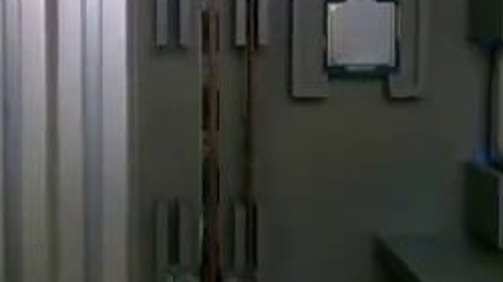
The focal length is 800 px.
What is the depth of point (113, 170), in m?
0.39
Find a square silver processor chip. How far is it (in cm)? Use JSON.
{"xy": [359, 23], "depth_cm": 37.0}
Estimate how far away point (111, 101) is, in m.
0.39
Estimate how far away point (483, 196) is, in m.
0.37
